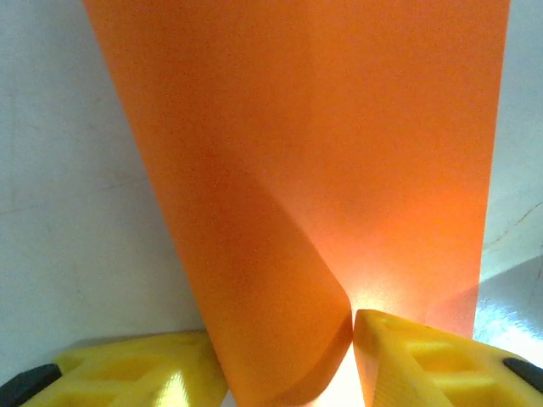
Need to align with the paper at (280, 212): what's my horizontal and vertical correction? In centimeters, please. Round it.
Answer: Slide 0 cm to the right and 4 cm up.
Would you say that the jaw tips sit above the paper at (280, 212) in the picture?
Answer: No.
